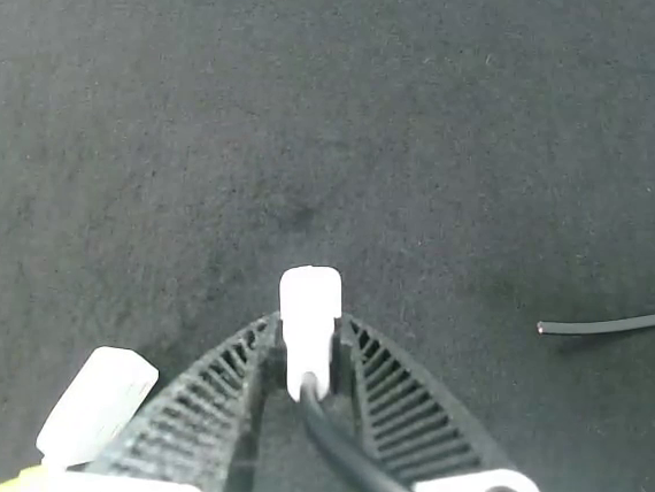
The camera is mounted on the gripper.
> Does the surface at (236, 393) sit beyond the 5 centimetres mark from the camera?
Yes
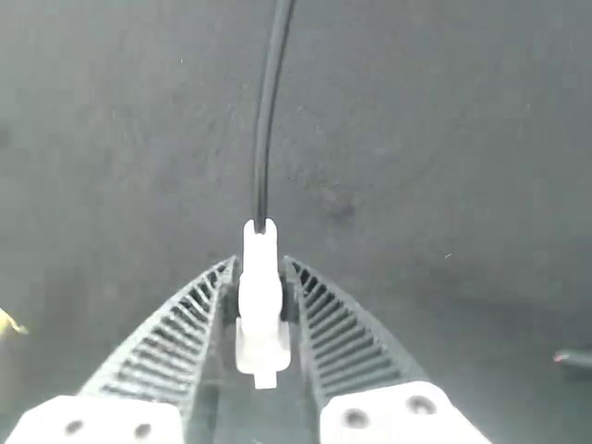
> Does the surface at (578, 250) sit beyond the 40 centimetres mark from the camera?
No
